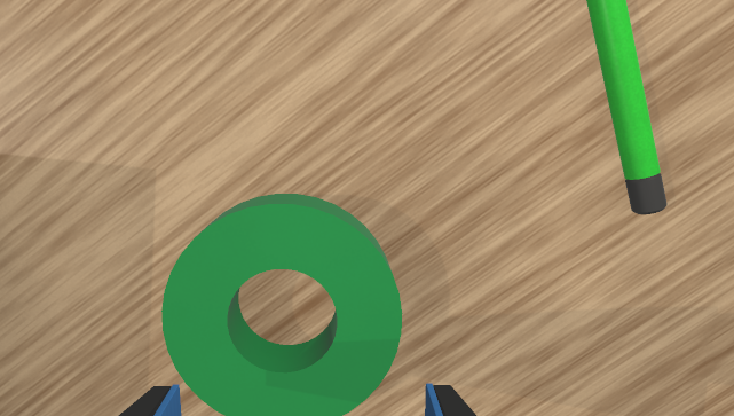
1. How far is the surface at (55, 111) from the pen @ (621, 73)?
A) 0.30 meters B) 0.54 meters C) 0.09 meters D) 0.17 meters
D)
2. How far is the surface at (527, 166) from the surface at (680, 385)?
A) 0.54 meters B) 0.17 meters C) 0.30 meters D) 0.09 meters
D)
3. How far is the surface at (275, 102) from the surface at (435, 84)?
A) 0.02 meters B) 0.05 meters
B)
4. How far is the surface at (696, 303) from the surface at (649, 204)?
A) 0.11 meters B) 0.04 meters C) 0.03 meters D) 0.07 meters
B)
